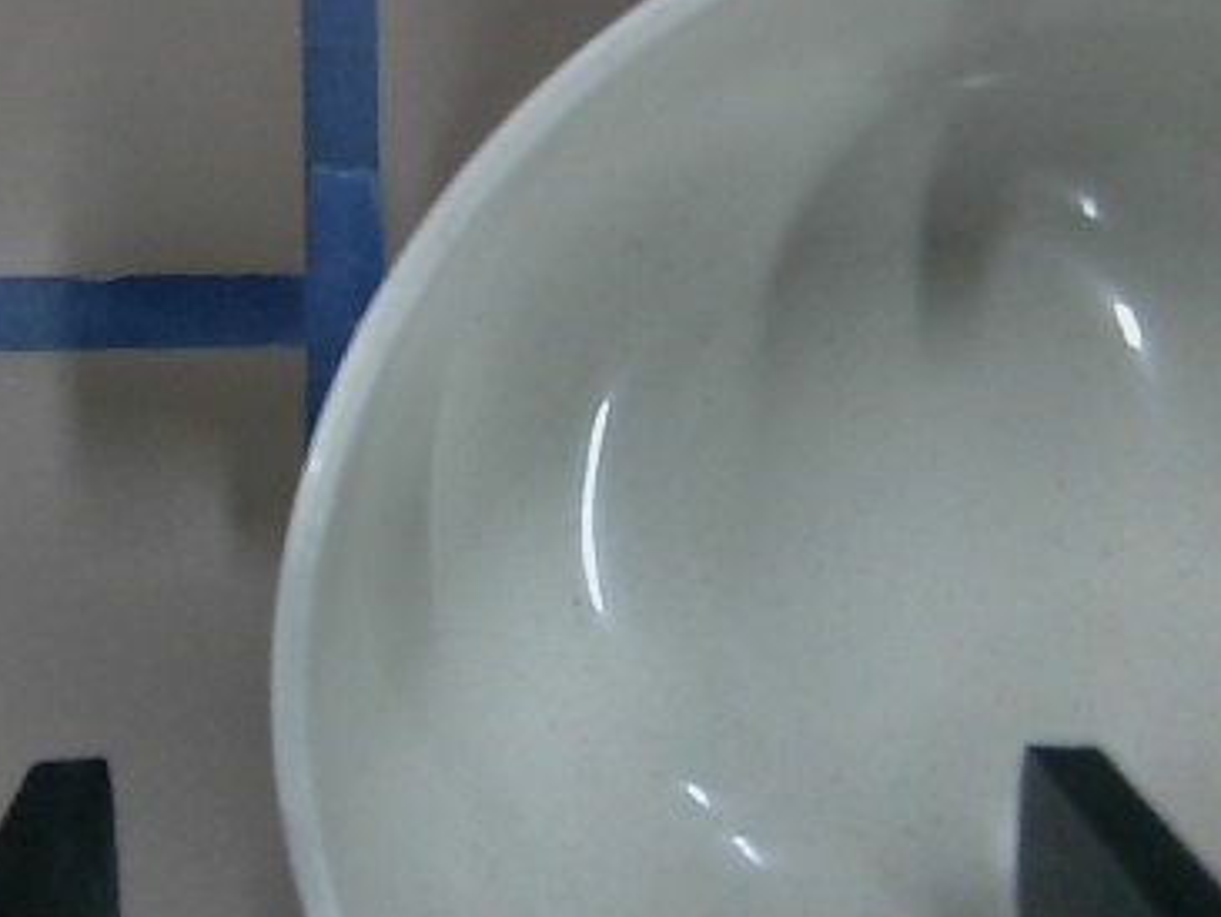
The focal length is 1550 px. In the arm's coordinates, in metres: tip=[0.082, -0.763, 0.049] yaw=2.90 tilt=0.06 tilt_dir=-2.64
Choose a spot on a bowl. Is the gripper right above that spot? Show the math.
Bowl: at (945, 356)
Spot straight below the gripper: (529, 689)
Error right in the image ~ 0.055 m
Error up in the image ~ 0.038 m
Image right, in the arm's axes = (cos(yaw), sin(yaw)) = (cos(2.90), sin(2.90)) = (-0.971, 0.239)
Image up, in the arm's axes = (-sin(yaw), cos(yaw)) = (-0.239, -0.971)
Move = error right * image right + error up * image up = 0.055 * (-0.971, 0.239) + 0.038 * (-0.239, -0.971) = (-0.062, -0.024) m
New position = tip + move = (0.082, -0.763) + (-0.062, -0.024) = (0.020, -0.787) m
Length of the move = sqrt((-0.062)**2 + (-0.024)**2) = 0.066 m
Lined up (within 0.02 m)? 0.066 >= 0.02, so no
